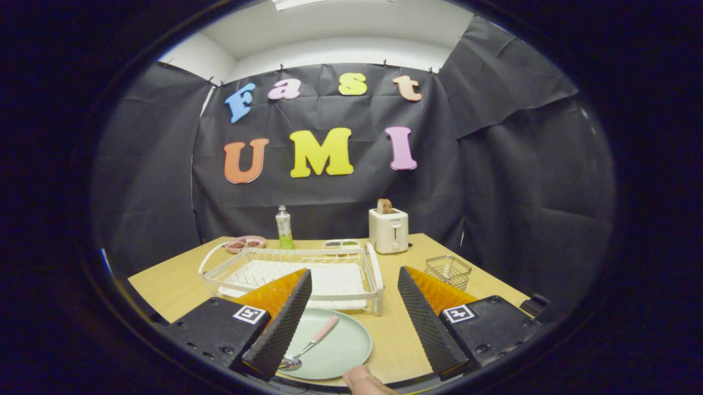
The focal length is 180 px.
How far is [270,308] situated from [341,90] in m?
1.21

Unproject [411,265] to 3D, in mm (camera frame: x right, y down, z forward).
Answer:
(168, 225, 492)

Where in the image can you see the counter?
[164,285]

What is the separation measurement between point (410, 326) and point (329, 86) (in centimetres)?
131.8

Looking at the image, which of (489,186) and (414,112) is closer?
(489,186)

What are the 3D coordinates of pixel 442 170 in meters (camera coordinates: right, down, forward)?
(0.522, -0.215, 0.966)

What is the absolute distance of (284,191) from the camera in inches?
35.58

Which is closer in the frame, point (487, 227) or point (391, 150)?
point (487, 227)

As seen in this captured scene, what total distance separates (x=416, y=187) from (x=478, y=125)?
57.3 cm

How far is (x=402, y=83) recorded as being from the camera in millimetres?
929

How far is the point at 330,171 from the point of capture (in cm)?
92.7

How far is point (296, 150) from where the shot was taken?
2.956ft

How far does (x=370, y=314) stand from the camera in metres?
0.28

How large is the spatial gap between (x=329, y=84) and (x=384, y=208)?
96.7cm

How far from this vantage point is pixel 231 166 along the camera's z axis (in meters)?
0.85

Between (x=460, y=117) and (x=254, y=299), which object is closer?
(x=254, y=299)

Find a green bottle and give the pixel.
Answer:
(284, 227)

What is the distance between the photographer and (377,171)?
3.093 ft

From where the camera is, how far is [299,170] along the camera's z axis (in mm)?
908
